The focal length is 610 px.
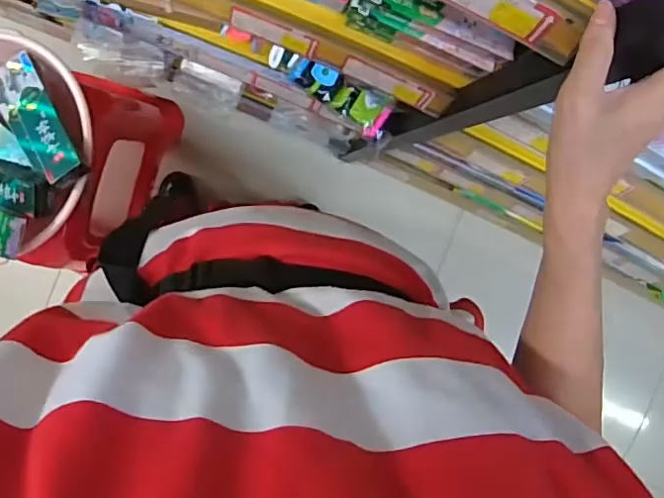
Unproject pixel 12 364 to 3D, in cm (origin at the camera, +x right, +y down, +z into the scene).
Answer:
(-15.1, 6.0, 26.2)

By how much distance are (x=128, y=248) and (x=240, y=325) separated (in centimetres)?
18.0

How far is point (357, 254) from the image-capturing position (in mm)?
450

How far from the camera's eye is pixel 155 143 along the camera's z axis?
116.1 centimetres

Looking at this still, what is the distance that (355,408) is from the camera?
262 millimetres

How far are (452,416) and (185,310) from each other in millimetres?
149

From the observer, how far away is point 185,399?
9.74 inches

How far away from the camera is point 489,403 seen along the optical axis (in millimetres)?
281

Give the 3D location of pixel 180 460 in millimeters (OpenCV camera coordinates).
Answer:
(-54, 81, 217)

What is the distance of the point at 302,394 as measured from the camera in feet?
0.874

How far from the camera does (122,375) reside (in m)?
0.253

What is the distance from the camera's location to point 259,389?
264 mm

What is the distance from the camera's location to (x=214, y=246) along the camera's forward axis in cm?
42.8

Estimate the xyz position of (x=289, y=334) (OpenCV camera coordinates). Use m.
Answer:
(-0.021, 0.044, 0.311)
